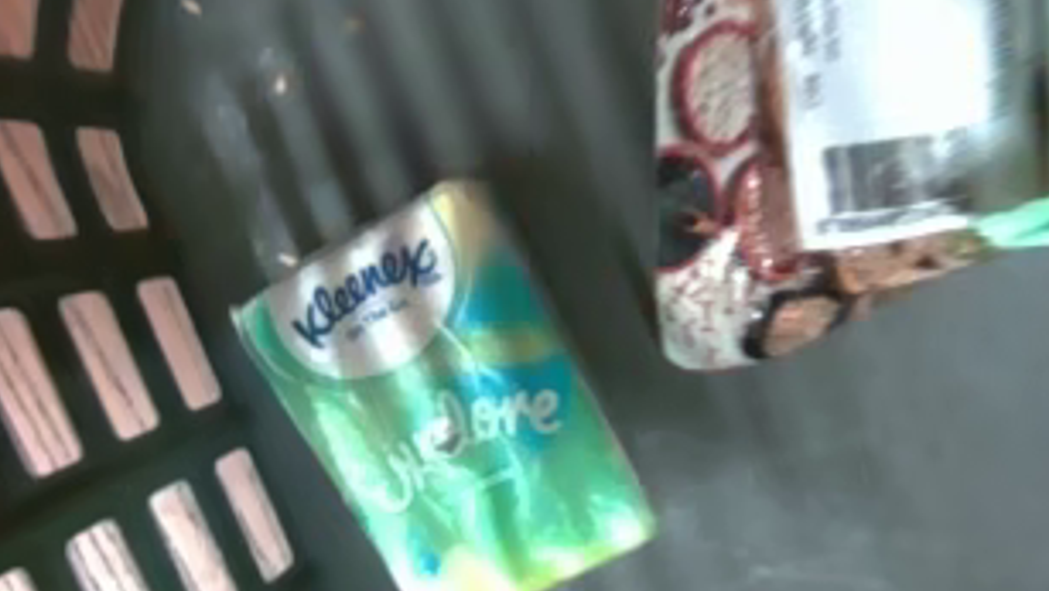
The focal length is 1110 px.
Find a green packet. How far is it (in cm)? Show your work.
Pixel: (404, 343)
Edges: (349, 240), (545, 588)
Size in pixels = sqrt((545 - 349)**2 + (588 - 240)**2) = 399 px
True size ~ 7.3 cm
Depth = focal length * true size / size in pixels = 1110 * 7.3 / 399 = 20.3 cm
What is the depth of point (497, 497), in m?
0.203
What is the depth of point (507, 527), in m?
0.204
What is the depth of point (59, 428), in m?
0.169
